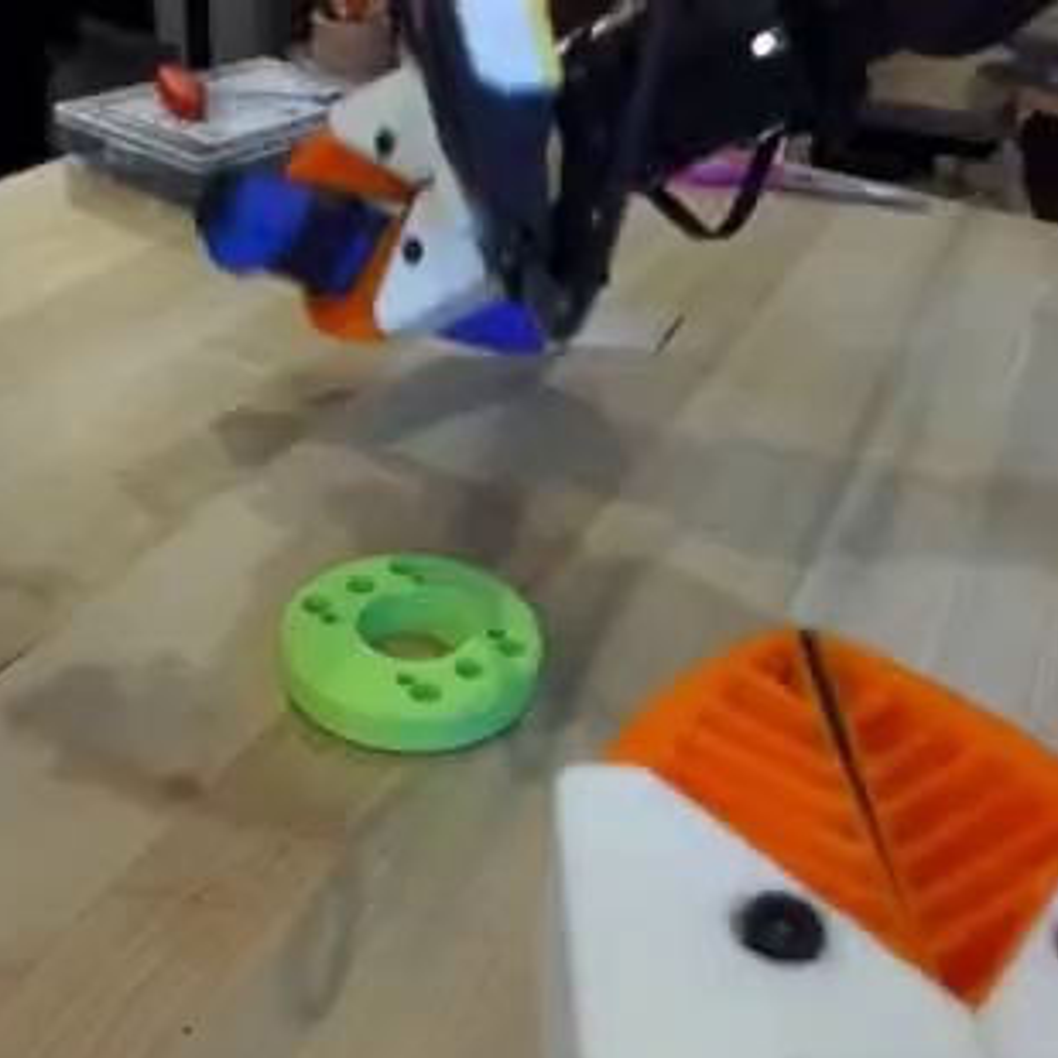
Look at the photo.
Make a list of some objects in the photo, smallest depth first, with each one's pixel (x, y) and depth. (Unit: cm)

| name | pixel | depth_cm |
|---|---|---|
| green ring | [405, 652] | 43.5 |
| red toy vegetable | [176, 87] | 78.6 |
| clear plastic container | [258, 107] | 80.9 |

